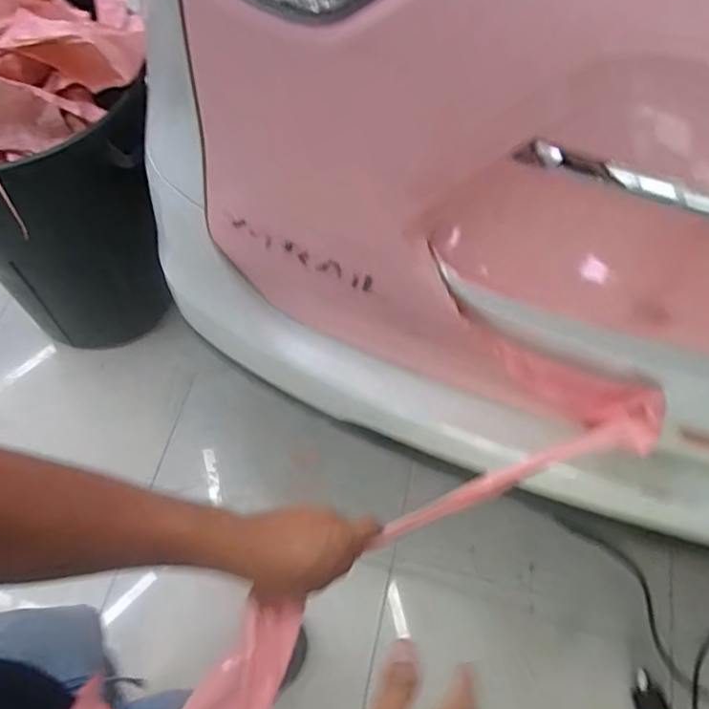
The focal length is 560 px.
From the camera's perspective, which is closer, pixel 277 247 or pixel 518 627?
pixel 277 247

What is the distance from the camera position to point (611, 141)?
444 millimetres

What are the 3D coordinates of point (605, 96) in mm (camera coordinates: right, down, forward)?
(170, -179, 426)

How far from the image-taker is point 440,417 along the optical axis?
77.4cm

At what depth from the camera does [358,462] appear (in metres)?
1.449

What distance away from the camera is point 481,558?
1.319 metres

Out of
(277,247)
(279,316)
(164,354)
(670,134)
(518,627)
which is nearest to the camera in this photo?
(670,134)

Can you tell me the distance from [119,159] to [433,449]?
2.359 feet

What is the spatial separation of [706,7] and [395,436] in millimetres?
583

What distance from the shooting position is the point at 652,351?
0.613 m

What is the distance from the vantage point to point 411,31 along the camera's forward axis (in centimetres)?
41.6

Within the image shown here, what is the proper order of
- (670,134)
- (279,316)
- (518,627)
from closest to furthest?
(670,134) → (279,316) → (518,627)

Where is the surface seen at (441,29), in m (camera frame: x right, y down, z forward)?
(0.058, -0.229, 0.415)

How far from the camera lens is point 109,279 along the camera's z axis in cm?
128.6

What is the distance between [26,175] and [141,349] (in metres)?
0.642

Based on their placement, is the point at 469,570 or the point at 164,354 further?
the point at 164,354

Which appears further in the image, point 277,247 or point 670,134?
point 277,247

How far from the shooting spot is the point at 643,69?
403 mm

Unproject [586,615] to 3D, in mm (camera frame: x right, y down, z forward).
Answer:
(483, 561, 1266)

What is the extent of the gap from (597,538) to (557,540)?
0.284 feet

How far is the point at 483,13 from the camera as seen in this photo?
1.326 feet

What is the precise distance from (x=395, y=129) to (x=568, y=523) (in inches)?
43.24

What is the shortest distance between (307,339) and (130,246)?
648mm
